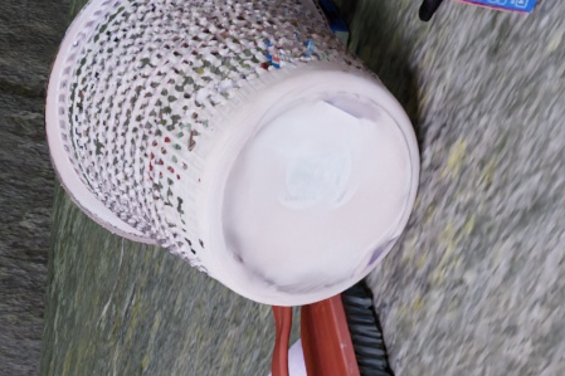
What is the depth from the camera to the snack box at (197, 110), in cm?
97.3
